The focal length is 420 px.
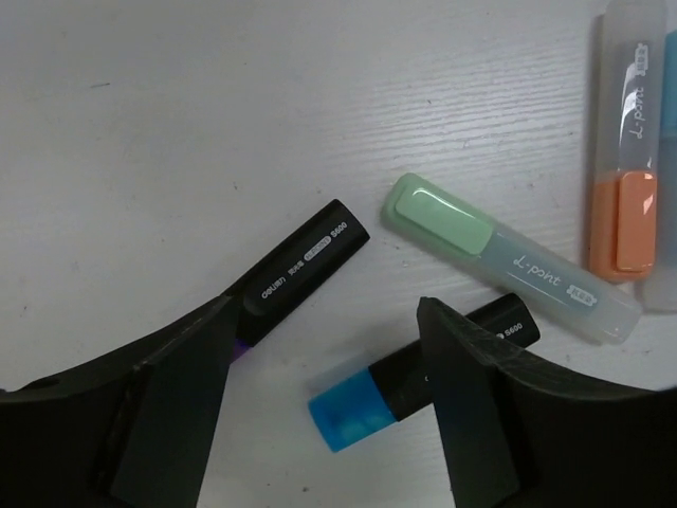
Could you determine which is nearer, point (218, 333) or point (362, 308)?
point (218, 333)

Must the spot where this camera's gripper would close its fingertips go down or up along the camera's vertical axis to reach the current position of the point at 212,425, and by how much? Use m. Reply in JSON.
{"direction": "down", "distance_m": 0.034}

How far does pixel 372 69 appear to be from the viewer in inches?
7.34

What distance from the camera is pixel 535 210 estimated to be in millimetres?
184

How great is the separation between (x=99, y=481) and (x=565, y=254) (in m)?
0.187

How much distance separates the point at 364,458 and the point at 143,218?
15.5cm

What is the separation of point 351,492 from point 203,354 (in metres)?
0.123

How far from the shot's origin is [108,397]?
0.070 metres

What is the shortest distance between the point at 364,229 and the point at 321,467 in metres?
0.114

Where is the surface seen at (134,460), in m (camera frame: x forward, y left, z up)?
(0.078, 0.039, -0.038)

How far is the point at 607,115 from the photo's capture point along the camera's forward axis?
0.174 m

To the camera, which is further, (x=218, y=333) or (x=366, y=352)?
(x=366, y=352)

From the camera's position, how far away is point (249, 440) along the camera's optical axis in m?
0.197

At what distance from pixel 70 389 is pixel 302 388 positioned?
0.440 ft

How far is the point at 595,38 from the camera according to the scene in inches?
7.06

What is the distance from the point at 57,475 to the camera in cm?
6.1

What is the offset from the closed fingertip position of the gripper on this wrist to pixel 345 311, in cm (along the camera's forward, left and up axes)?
(4.2, -0.8, -0.8)

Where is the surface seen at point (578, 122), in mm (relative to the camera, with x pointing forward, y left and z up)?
(182, -105, 61)

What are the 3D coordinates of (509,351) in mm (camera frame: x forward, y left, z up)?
(92, -38, -21)

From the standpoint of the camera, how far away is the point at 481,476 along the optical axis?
85mm

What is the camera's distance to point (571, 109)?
0.182m

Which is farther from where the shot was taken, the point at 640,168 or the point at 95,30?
the point at 95,30

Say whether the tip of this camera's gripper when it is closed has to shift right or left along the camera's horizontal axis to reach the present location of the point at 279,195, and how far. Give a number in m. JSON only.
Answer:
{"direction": "left", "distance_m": 0.023}

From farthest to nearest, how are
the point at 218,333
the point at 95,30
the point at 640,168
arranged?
1. the point at 95,30
2. the point at 640,168
3. the point at 218,333

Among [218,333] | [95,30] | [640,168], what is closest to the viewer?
[218,333]

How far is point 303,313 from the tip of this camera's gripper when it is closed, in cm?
4.6

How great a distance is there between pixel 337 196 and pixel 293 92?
52 millimetres
